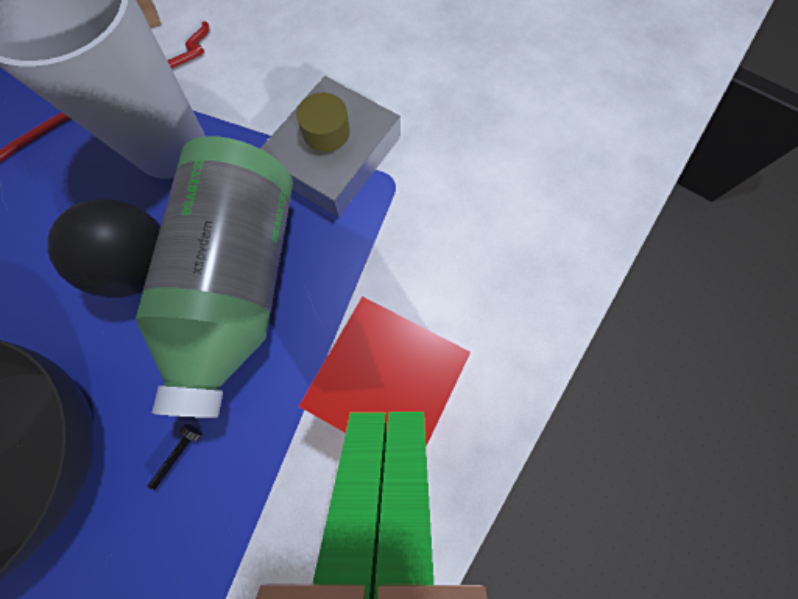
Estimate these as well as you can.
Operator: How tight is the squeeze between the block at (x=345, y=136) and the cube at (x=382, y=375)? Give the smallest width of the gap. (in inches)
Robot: 3.0in
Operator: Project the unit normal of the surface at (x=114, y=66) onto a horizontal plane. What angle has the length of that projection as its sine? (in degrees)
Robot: 84 degrees
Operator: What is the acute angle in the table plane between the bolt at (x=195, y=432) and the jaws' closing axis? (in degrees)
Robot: 58 degrees
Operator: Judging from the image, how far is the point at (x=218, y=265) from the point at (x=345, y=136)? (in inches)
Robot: 4.7in
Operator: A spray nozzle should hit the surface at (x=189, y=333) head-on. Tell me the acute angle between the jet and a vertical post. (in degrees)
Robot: 36 degrees
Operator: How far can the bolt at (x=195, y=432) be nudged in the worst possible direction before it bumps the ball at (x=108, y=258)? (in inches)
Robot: 3.2in
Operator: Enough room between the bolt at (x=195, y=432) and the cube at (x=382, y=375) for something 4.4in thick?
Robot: no
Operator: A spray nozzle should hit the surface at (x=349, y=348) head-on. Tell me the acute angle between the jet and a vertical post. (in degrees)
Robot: 0 degrees
